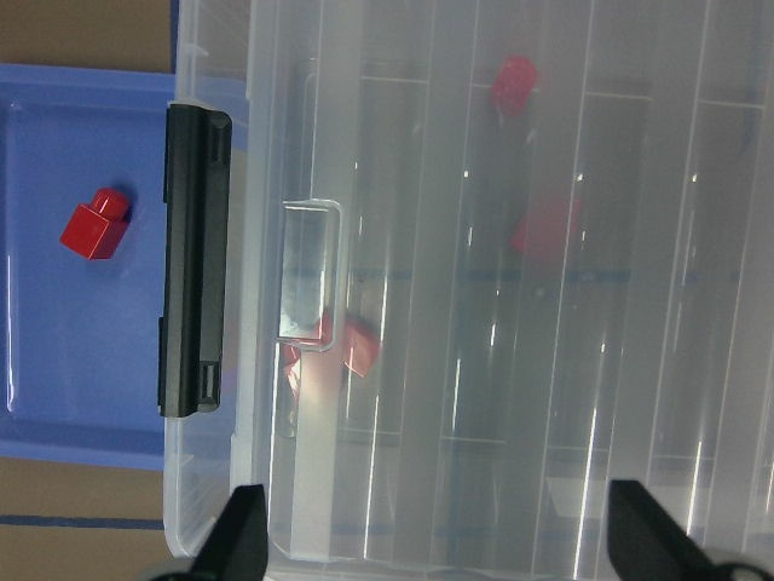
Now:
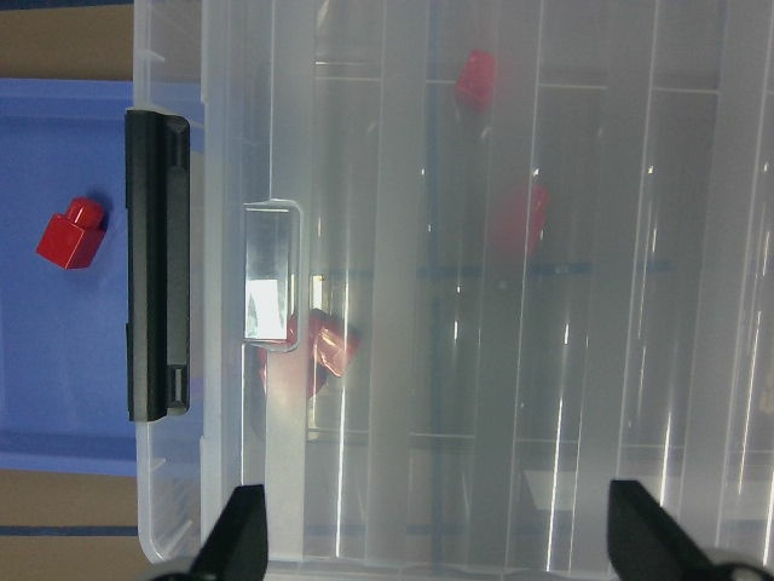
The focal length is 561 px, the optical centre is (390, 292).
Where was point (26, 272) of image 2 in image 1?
[47, 262]
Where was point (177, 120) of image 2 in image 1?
[219, 115]
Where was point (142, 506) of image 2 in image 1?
[169, 501]
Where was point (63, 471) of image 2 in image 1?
[79, 462]
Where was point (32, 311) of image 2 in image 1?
[51, 301]
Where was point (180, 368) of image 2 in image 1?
[212, 365]
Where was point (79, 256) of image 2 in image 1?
[102, 246]
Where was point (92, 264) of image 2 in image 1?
[114, 255]
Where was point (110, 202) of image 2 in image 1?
[135, 194]
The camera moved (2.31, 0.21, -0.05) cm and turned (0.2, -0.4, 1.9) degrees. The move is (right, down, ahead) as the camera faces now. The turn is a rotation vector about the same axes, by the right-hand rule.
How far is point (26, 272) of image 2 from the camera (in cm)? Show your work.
Same point in image 1: (47, 262)
Lens distortion: small
Without the rotation = (47, 262) rotated by (-0.2, 0.4, -1.9) degrees = (52, 275)
Shift in x = 52 - 26 = 26 px
Pixels from centre = 52 - 390 = -338 px
Depth = (focal length * move right - pixels from centre * move ahead) / shift = (561 * 2.31 - (-338) * (-0.05)) / 26 = (1295.91 - 16.9) / 26 = 1279.01 / 26 = 49.2 cm
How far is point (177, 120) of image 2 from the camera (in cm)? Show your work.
Same point in image 1: (219, 115)
Lens distortion: small
Without the rotation = (219, 115) rotated by (-0.2, 0.4, -1.9) degrees = (218, 123)
Shift in x = 218 - 177 = 41 px
Pixels from centre = 218 - 390 = -172 px
Depth = (focal length * move right - pixels from centre * move ahead) / shift = (561 * 2.31 - (-172) * (-0.05)) / 41 = (1295.91 - 8.6) / 41 = 1287.31 / 41 = 31.4 cm
